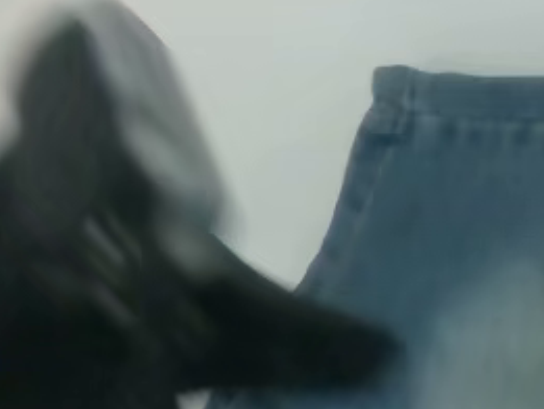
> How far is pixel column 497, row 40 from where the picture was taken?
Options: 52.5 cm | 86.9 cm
52.5 cm
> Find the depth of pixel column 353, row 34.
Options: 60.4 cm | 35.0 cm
60.4 cm
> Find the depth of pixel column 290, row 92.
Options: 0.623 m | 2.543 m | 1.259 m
0.623 m
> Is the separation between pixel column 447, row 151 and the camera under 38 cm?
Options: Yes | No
No
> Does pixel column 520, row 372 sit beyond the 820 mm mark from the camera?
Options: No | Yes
No
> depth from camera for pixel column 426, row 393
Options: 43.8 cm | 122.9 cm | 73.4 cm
43.8 cm
